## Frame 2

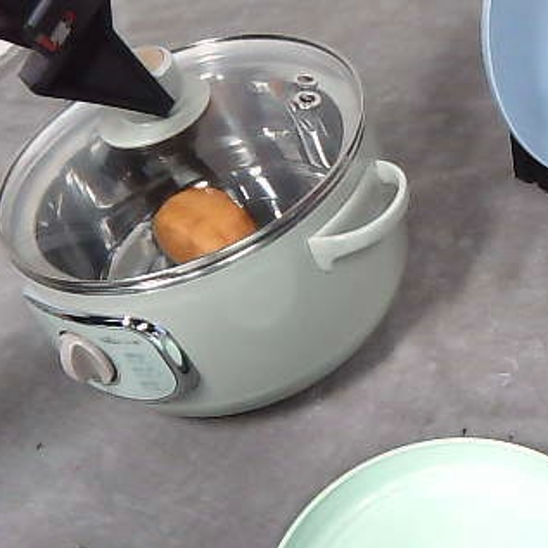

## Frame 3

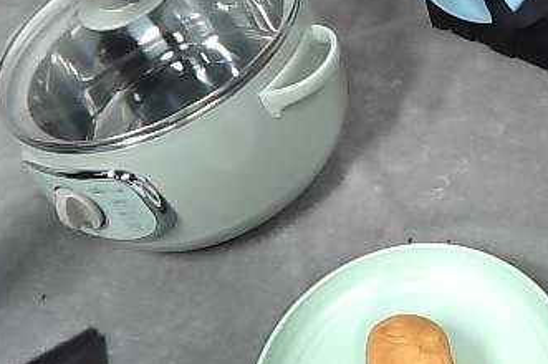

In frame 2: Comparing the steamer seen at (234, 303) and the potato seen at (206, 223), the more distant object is the potato.
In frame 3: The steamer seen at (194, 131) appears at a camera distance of 47.7 centimeters.
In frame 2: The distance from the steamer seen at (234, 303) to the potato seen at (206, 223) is 9.8 centimeters.
